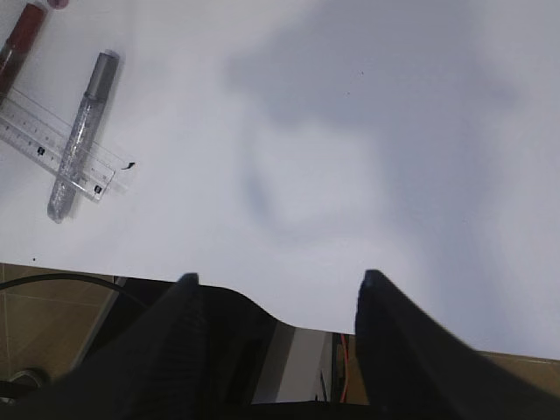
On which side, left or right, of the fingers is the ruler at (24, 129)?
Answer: left
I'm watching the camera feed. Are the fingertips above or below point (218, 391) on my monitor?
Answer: above
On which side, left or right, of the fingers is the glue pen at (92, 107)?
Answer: left
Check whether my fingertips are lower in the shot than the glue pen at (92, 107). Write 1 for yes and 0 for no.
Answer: 1
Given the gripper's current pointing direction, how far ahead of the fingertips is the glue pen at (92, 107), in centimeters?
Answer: 21 cm
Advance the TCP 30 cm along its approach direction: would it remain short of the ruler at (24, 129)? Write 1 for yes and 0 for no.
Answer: 0
